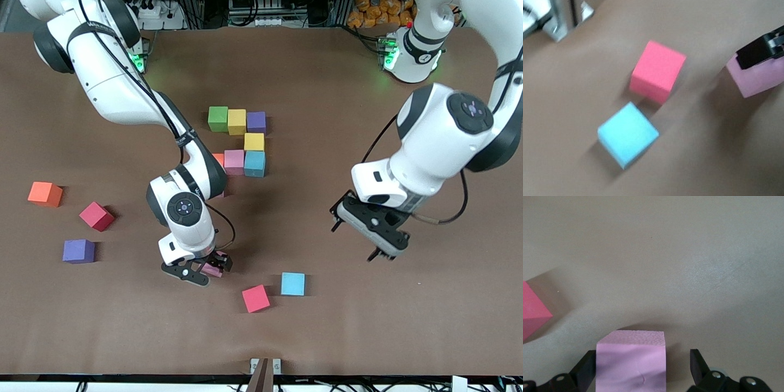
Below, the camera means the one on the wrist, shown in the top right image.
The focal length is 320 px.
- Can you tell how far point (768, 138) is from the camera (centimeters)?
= 52.0
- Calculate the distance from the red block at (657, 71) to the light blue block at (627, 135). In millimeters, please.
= 104
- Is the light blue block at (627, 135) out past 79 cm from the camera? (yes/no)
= no
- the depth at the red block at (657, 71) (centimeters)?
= 46.5
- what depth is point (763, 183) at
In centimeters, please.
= 49.5
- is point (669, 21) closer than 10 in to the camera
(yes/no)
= no
